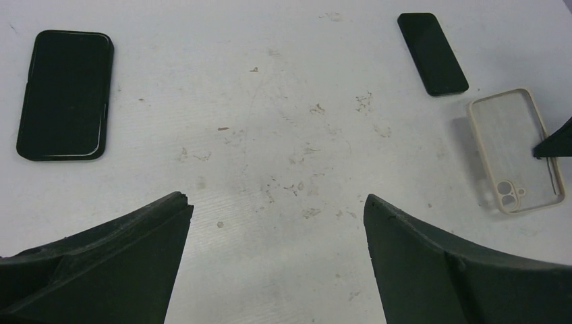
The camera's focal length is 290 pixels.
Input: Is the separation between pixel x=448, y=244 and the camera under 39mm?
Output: no
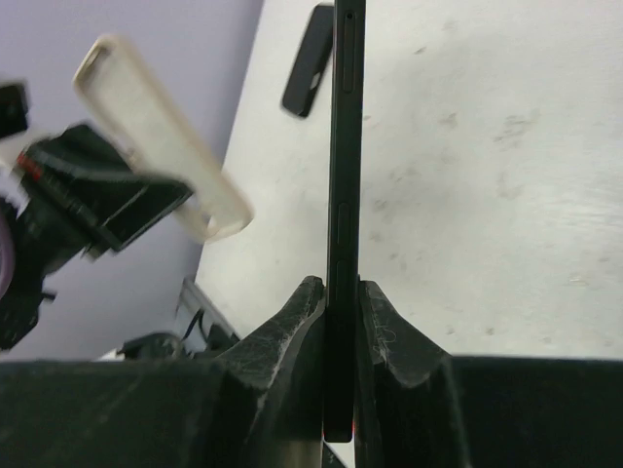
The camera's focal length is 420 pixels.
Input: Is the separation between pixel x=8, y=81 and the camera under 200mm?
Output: no
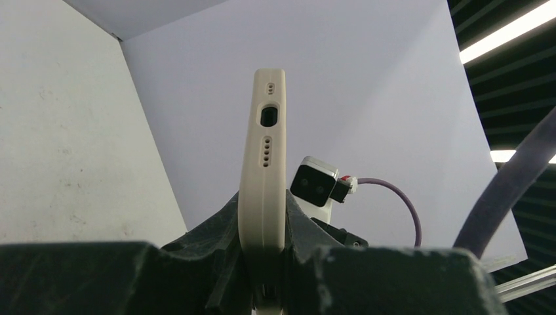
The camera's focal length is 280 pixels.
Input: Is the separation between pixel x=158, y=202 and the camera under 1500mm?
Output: yes
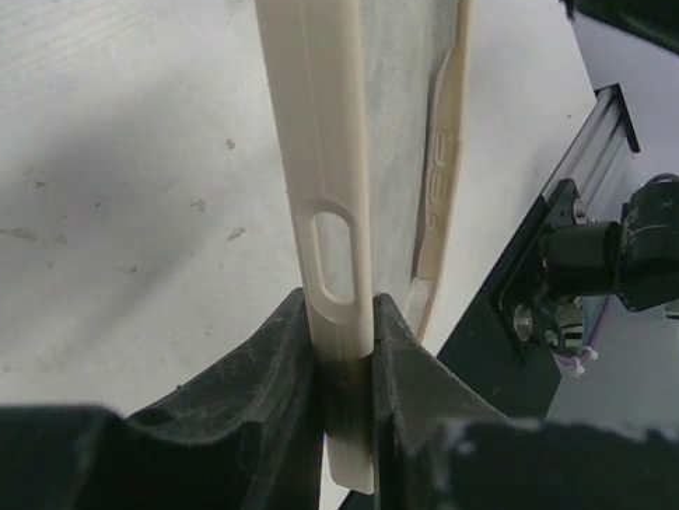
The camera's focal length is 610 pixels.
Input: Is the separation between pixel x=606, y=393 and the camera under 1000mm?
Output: yes
